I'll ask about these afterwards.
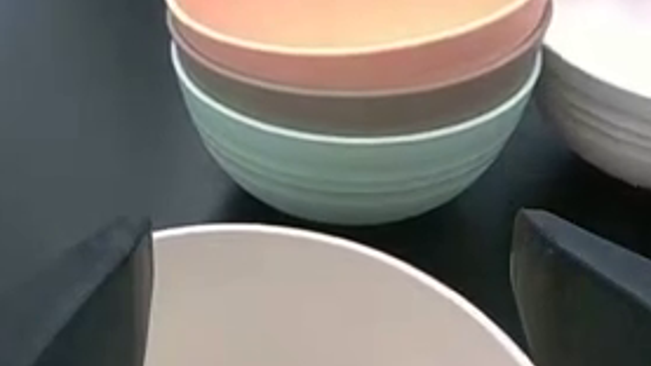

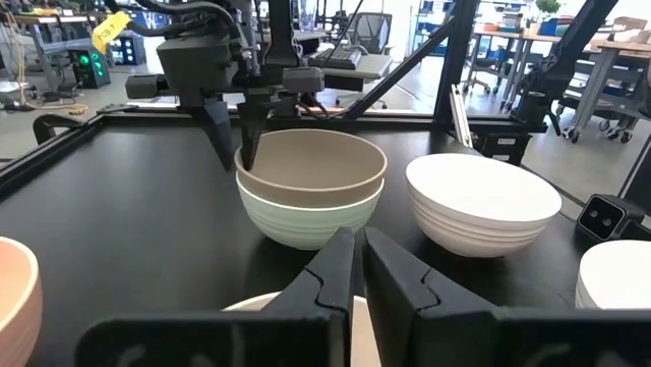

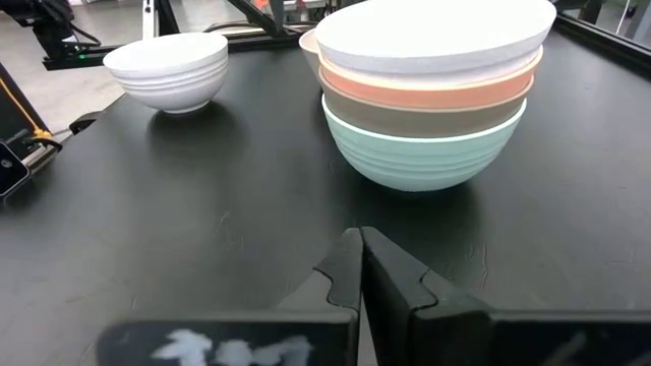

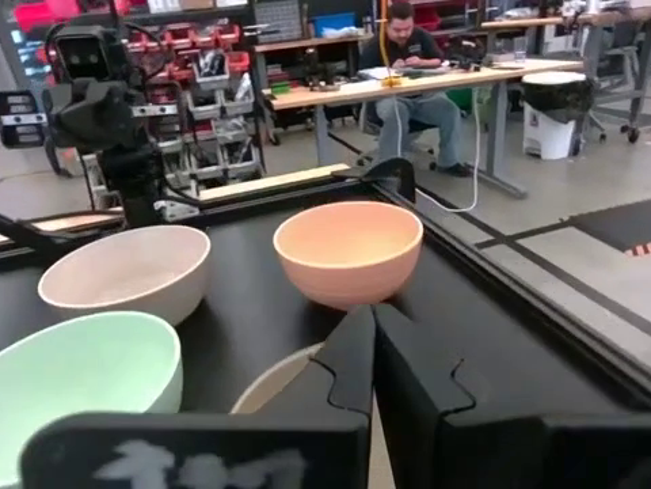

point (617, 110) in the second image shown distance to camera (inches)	136.5
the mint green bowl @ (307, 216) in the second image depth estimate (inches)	11.4
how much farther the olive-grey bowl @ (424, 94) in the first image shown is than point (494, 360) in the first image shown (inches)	2.2
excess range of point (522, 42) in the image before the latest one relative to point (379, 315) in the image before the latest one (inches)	3.6
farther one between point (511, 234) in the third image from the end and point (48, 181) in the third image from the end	point (48, 181) in the third image from the end
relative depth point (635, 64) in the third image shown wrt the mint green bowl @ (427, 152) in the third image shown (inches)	8.6
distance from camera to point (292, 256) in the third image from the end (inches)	13.6
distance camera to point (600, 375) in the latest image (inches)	13.4
